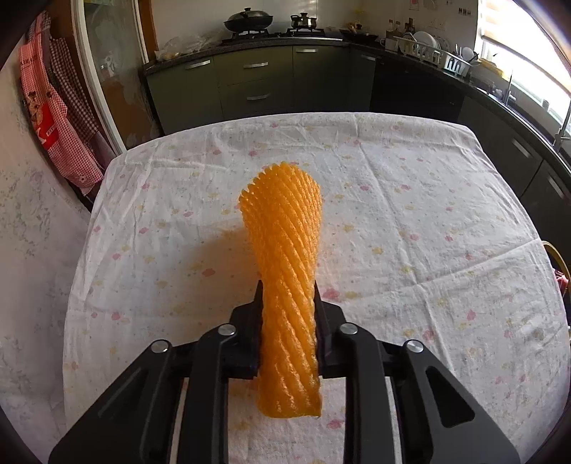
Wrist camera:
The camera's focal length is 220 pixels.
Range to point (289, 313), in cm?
The depth is 8.0 centimetres.
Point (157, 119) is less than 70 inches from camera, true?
Yes
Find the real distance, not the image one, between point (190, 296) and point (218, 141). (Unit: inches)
approx 7.1 inches
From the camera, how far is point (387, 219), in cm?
About 17.6 centimetres.
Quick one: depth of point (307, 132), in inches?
The depth is 9.4 inches.
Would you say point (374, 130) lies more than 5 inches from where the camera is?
Yes
